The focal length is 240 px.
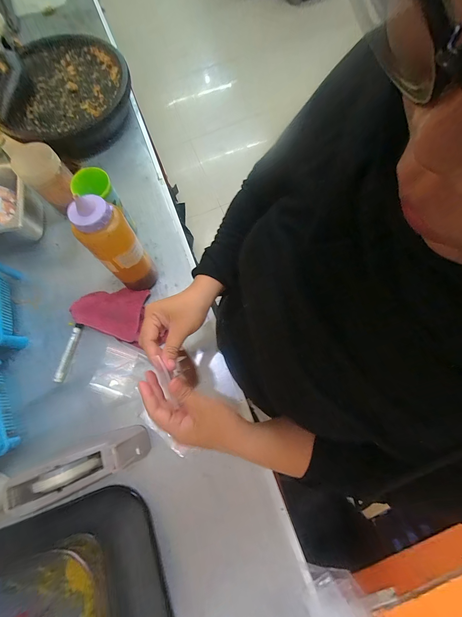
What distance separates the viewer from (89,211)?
36.9cm

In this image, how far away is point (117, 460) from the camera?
15.61 inches

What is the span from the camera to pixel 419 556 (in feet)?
1.576

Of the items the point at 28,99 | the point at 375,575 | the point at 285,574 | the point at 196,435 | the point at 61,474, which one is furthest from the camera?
the point at 28,99

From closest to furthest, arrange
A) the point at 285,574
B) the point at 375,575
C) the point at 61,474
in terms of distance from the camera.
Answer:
the point at 61,474, the point at 285,574, the point at 375,575

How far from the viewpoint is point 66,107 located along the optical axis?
2.167ft

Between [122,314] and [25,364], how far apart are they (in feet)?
0.788

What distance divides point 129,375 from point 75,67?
0.859 meters

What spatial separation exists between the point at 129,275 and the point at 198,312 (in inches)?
9.31

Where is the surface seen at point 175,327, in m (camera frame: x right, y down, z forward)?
(-0.073, 0.024, 0.316)

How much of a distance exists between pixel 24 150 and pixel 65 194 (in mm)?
139

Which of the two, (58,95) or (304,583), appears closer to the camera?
(304,583)

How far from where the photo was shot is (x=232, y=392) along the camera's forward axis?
50.6 cm

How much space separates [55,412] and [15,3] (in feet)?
4.714

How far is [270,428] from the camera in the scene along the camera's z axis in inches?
12.15

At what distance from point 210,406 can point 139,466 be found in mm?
310

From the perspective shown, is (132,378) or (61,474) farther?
(132,378)

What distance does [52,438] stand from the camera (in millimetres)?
498

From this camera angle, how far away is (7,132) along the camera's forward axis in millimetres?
596

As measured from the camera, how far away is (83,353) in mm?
538

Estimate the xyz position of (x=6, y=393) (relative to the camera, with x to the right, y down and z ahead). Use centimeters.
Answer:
(-46.6, 17.6, 50.3)

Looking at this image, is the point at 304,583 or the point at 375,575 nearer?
the point at 304,583

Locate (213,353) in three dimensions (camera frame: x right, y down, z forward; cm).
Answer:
(-3.7, 9.7, 52.6)
